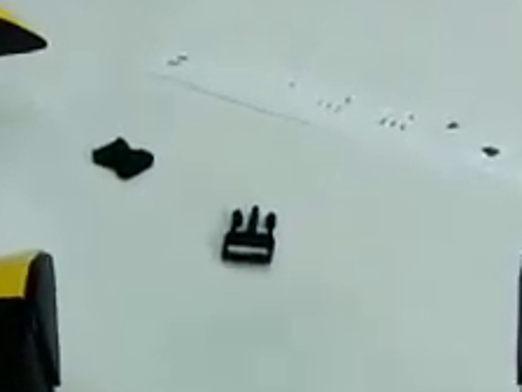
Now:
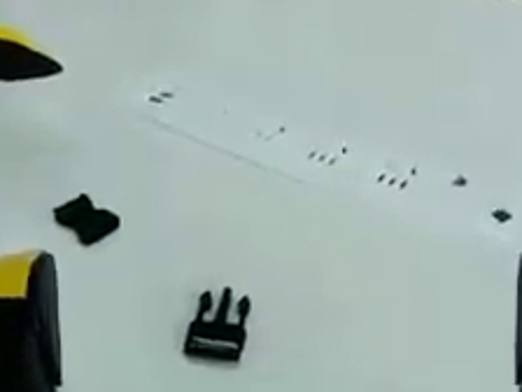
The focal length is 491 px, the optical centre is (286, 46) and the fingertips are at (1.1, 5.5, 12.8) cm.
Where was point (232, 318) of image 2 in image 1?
[261, 229]
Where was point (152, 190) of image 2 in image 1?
[179, 134]
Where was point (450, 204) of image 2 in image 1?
[446, 144]
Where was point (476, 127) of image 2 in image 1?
[470, 84]
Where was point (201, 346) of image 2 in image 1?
[235, 252]
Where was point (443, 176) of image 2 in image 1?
[438, 121]
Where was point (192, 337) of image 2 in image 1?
[226, 245]
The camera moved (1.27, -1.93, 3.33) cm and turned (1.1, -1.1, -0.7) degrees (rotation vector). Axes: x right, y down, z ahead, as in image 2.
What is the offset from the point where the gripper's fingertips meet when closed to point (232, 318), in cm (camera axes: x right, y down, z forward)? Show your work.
In image 1: (261, 229)
Lens distortion: too large to triangulate
Depth: about 16.3 cm
Right of the camera: about -2.0 cm
Down from the camera: about 10.2 cm
From the fingertips = (right, down, depth) - fingertips = (-2.0, 10.2, 16.3) - (1.1, 5.5, 12.8) = (-3.1, 4.7, 3.5) cm
Would closing now pinch that exact spot? no
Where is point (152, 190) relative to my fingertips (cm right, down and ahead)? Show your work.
In image 1: (179, 134)
Lens distortion: too large to triangulate
Depth: about 23.9 cm
Right of the camera: about -6.9 cm
Down from the camera: about 7.4 cm
From the fingertips = (right, down, depth) - fingertips = (-6.9, 7.4, 23.9) - (1.1, 5.5, 12.8) = (-8.0, 1.9, 11.1) cm
Would closing now pinch that exact spot? no
